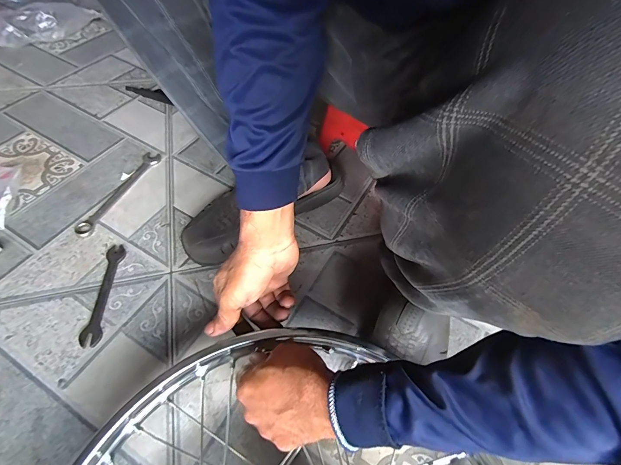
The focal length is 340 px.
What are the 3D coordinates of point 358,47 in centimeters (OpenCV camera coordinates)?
(4.6, -17.5, 31.4)

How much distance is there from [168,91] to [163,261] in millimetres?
252

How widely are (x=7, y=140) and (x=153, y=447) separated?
615 mm

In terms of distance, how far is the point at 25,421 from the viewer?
41.0cm

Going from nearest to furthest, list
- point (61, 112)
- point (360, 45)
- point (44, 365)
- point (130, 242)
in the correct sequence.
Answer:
point (360, 45)
point (44, 365)
point (130, 242)
point (61, 112)

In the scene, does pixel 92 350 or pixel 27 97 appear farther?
pixel 27 97

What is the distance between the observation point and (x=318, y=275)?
0.529 m

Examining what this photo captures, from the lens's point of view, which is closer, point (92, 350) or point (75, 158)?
point (92, 350)

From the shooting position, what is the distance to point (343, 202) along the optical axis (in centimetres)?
60.8

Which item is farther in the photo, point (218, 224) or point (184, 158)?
point (184, 158)

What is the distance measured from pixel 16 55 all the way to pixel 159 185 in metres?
0.550

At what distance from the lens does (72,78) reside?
2.469ft

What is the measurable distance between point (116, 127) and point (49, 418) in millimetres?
506

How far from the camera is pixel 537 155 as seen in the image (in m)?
0.092

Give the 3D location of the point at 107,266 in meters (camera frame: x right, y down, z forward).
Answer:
(-0.298, 0.048, 0.517)

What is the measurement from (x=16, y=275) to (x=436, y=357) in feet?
1.939

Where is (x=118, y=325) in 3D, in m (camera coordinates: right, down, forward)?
(-0.256, 0.122, 0.472)

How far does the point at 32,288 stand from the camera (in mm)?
495

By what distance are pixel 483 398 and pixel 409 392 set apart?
0.165 ft

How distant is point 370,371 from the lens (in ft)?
0.954

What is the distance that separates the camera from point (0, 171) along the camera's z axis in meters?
0.560

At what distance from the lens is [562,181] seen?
0.293 feet

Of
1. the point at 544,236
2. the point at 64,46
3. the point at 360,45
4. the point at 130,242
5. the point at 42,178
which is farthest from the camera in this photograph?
the point at 64,46
